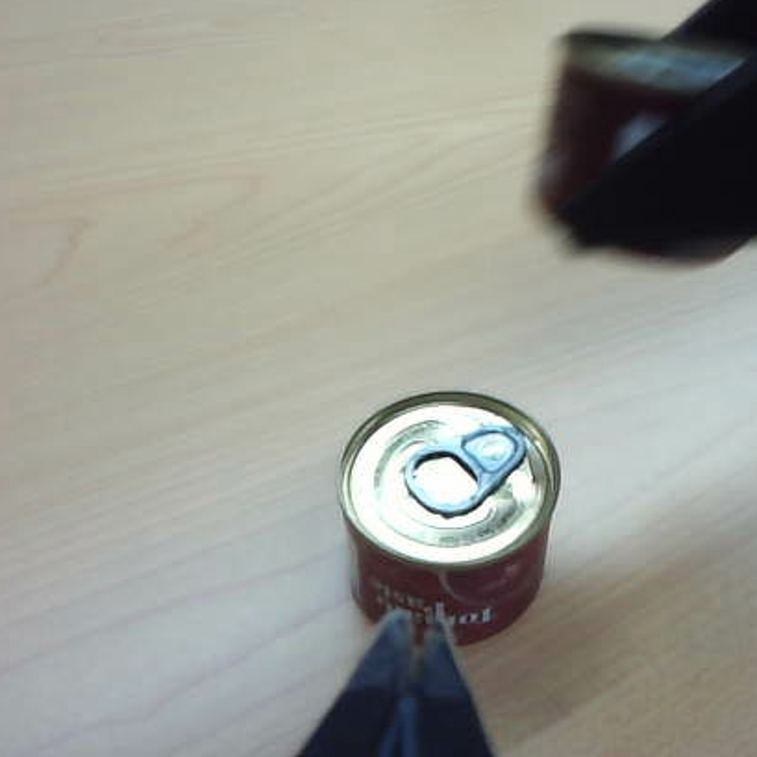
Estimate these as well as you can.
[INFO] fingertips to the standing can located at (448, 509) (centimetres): 10.2
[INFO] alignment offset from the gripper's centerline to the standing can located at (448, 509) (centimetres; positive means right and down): (-0.3, 5.6)
